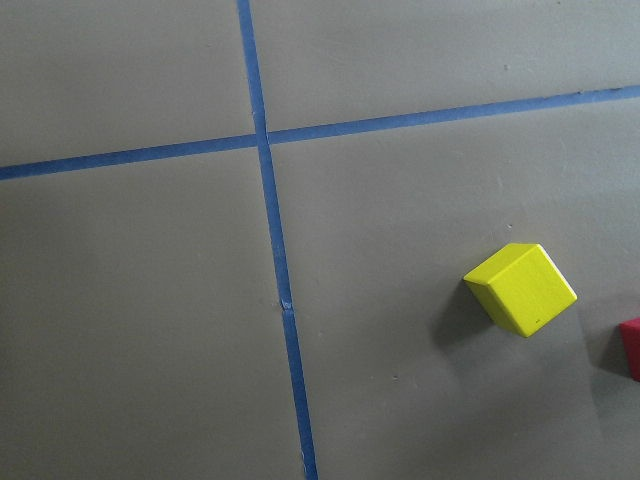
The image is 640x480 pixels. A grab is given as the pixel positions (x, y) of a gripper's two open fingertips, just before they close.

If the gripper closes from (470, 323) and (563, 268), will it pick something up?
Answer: Yes

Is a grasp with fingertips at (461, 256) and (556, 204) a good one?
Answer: No

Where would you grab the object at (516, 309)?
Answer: [[512, 231], [515, 342]]

